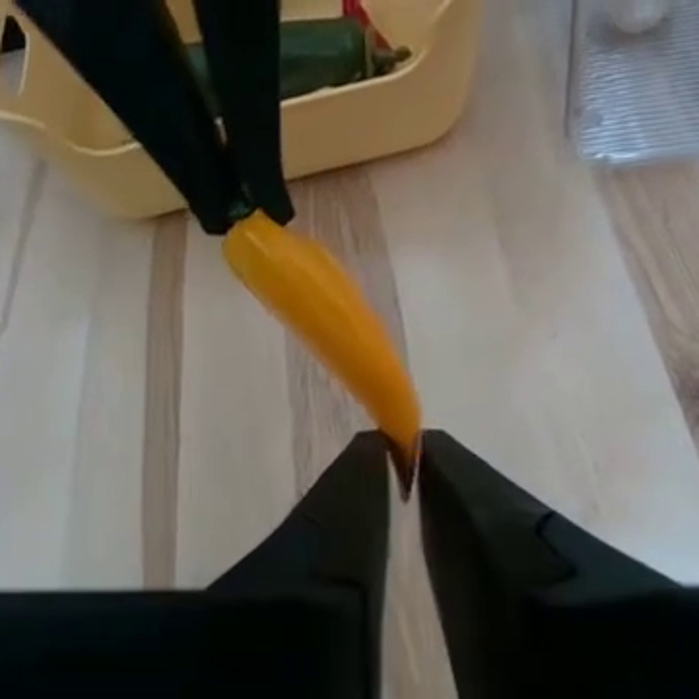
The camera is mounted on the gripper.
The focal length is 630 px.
**how far left right up down to get on the yellow bin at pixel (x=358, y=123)
Roughly is fine.**
Left by 0 in, then up by 2 in

**Robot self-check: advance 3 in in gripper direction; still short of the yellow bin? Return a boolean.**
True

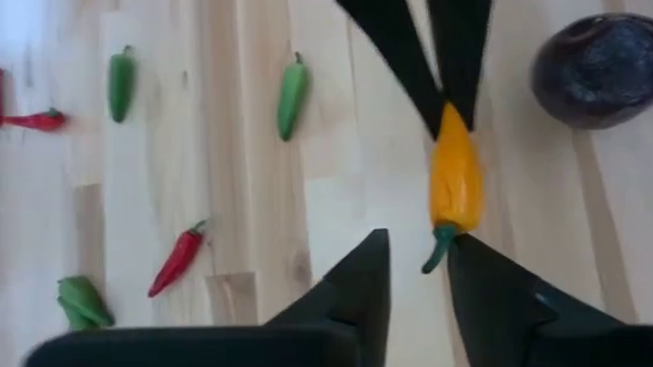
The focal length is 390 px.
**how far left right up down to get on the green chilli at pixel (x=122, y=65)
Roughly is fine.**
Left by 9 in, then up by 2 in

**Robot self-check: advance 20 in in gripper direction; still short of the green chilli at pixel (x=122, y=65)? Return a boolean.**
False

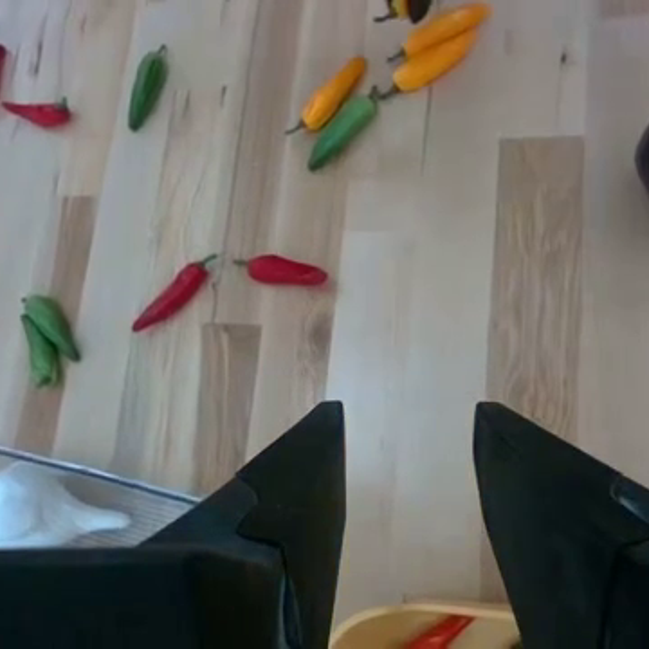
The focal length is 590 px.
**how far left right up down to get on the green chilli at pixel (x=152, y=69)
Roughly is fine.**
Left by 6 in, then up by 3 in

**Robot self-check: advance 5.9 in in gripper direction; still short of the green chilli at pixel (x=152, y=69)? Return a boolean.**
True

